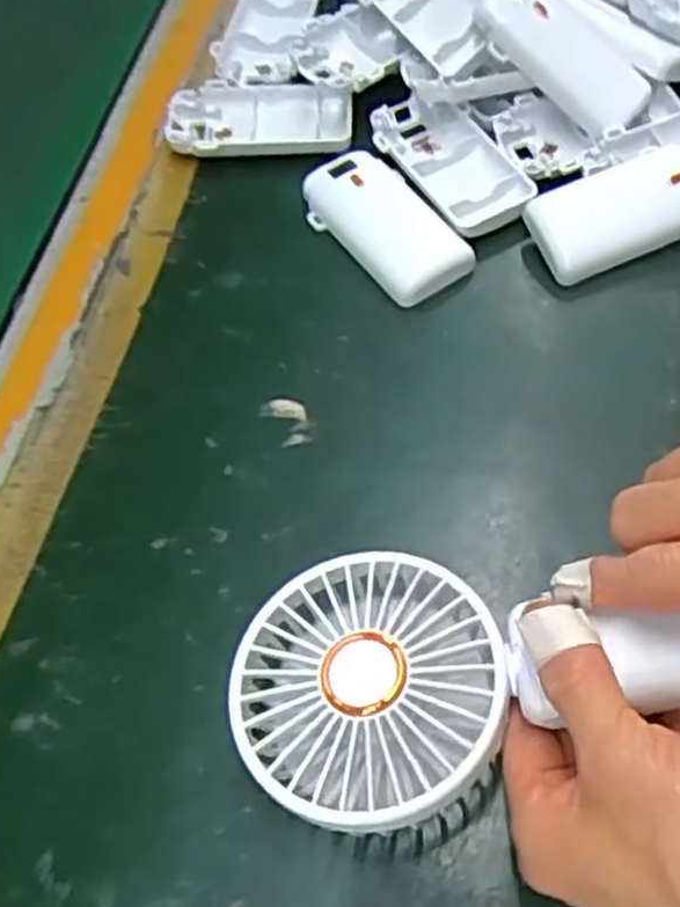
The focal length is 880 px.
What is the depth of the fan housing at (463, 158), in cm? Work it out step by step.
Opposite edges: (386, 104), (503, 227)
True size ≈ 8.4 cm
Apparent size = √((503 − 386)² + (227 − 104)²) = 170 px
Depth = focal length × true size / apparent size = 880 × 8.4 / 170 = 43.5 cm
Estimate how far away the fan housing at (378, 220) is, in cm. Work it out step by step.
Opposite edges: (321, 166), (446, 290)
True size ≈ 8.4 cm
Apparent size = √((446 − 321)² + (290 − 166)²) = 176 px
Depth = focal length × true size / apparent size = 880 × 8.4 / 176 = 42.0 cm
